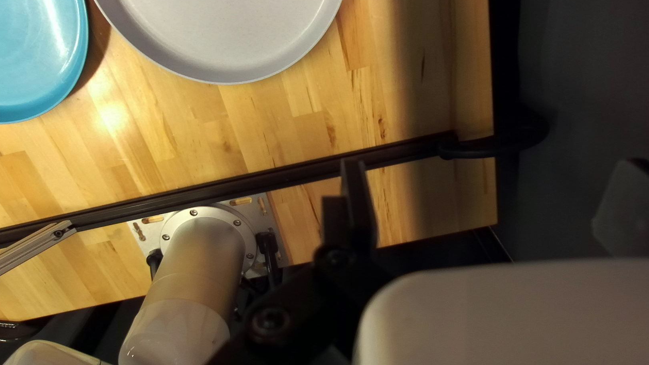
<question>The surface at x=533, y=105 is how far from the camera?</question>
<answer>About 567 mm.</answer>
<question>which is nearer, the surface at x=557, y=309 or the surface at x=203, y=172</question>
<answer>The surface at x=557, y=309 is the nearer one.</answer>
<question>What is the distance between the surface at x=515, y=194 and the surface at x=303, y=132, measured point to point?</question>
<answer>My estimate is 376 mm.</answer>
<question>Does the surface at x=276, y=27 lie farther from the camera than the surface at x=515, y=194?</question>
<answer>No.</answer>
